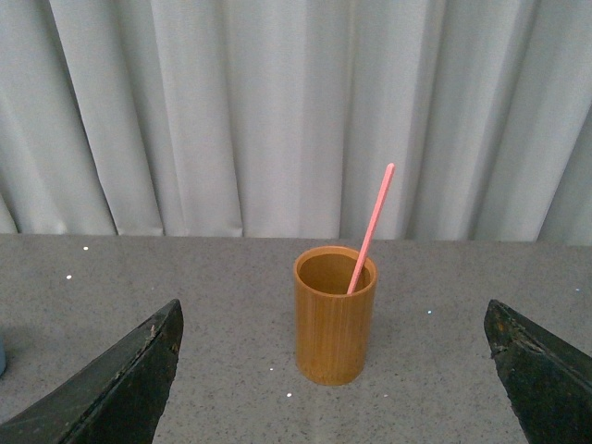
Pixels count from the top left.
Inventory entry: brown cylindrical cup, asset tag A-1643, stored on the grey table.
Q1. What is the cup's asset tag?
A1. The cup's asset tag is A-1643.

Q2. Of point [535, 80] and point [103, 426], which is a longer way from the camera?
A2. point [535, 80]

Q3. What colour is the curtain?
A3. The curtain is light grey.

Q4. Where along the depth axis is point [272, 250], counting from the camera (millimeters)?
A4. 616

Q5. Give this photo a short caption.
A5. A pink stick leans in a brown cup on a speckled grey surface in front of a curtain.

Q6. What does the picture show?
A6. A brown cylindrical cup with a pink stick in it stands on a grey tabletop before a pale curtain, with two dark gripper fingers at the lower edges and part of a bluish object at the far left.

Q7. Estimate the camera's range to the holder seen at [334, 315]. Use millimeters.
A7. 345

